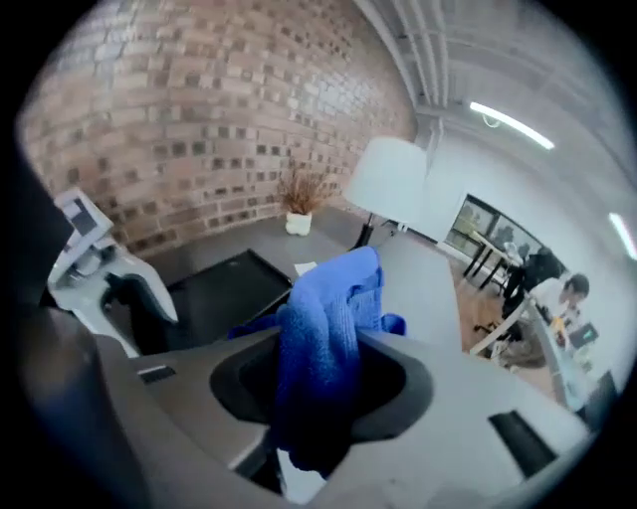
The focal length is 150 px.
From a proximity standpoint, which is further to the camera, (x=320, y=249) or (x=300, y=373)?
(x=320, y=249)

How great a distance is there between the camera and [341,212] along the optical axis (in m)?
0.934

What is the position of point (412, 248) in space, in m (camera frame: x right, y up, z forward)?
(0.466, 0.023, 0.682)

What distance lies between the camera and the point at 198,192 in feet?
1.478

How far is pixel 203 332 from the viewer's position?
156 millimetres

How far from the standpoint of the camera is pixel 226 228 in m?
0.615

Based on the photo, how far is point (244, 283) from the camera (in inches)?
9.41

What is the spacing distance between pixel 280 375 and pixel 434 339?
0.385 m

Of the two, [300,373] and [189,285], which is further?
[189,285]

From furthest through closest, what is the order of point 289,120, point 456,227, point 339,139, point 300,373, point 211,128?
1. point 456,227
2. point 339,139
3. point 289,120
4. point 211,128
5. point 300,373

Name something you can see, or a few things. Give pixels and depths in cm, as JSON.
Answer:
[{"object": "cloth", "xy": [324, 318], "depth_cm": 7.9}]

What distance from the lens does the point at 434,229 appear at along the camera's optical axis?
2662 millimetres

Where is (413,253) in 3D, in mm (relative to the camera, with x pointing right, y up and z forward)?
(439, -2, 634)

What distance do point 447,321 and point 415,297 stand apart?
0.384 feet

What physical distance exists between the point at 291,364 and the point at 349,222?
2.593 ft

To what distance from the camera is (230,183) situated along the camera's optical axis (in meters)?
0.533

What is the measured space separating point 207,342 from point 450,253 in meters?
3.969

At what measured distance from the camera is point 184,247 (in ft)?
1.269
